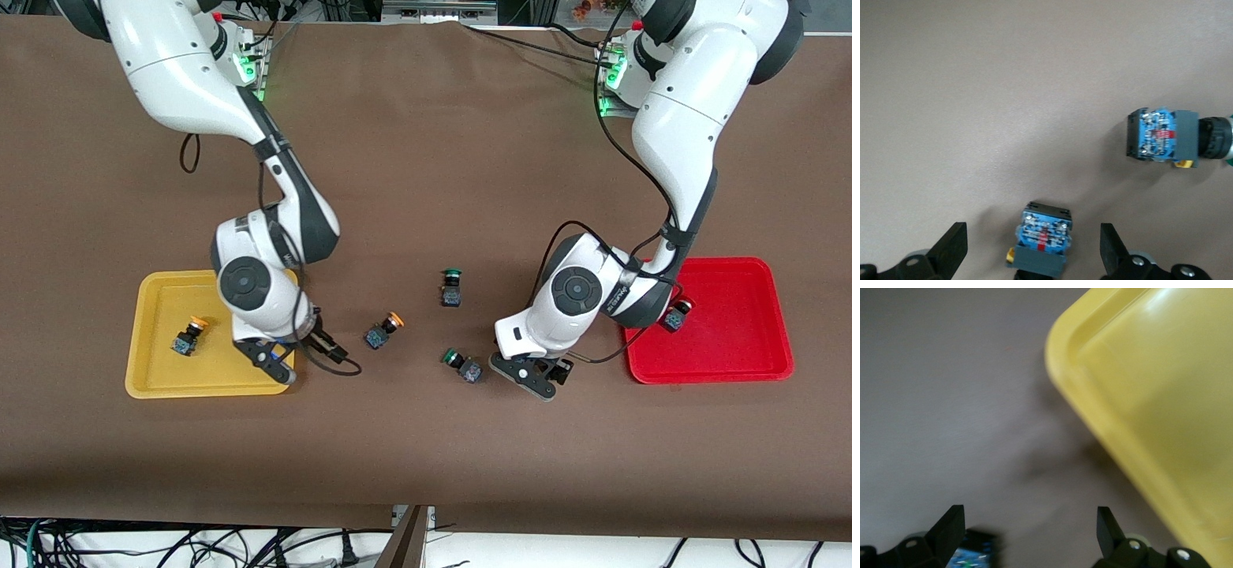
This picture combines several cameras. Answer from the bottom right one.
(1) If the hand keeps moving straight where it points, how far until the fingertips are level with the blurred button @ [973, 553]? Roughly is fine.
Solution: 0.03 metres
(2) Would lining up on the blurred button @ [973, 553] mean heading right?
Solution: No
